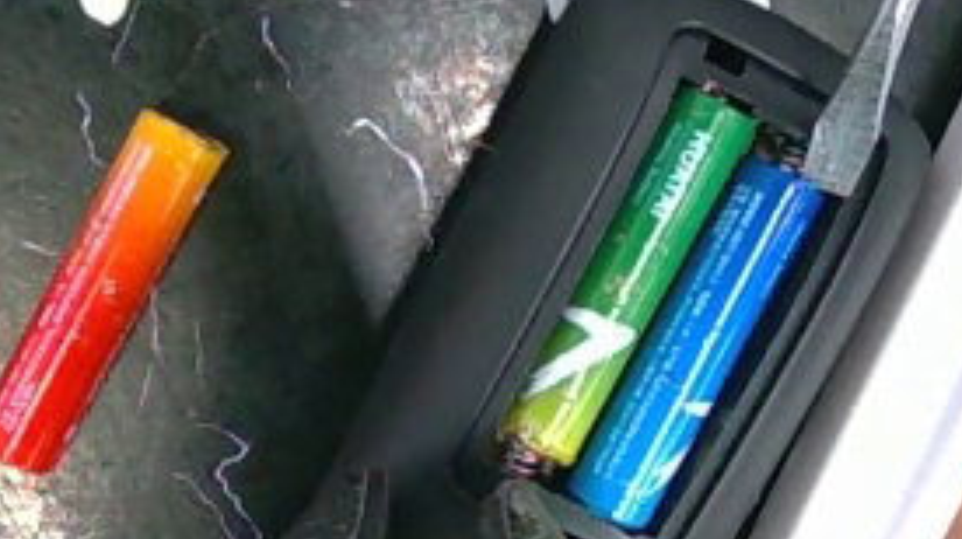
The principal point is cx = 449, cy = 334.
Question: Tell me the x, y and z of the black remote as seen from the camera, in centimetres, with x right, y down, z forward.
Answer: 0.9, -0.3, 14.7

